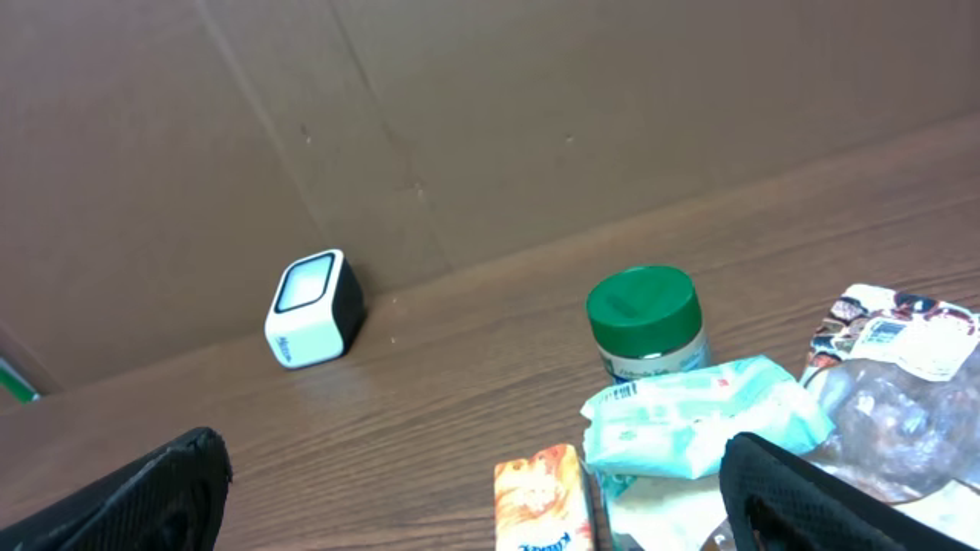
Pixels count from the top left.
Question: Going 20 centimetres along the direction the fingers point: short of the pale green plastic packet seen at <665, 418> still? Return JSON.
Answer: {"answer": false}

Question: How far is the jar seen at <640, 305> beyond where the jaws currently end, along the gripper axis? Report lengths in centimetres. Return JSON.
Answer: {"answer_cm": 18.8}

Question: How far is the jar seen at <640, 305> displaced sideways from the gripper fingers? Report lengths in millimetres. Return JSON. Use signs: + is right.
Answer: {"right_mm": 90}

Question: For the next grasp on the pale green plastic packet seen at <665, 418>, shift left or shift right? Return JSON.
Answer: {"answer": "right"}

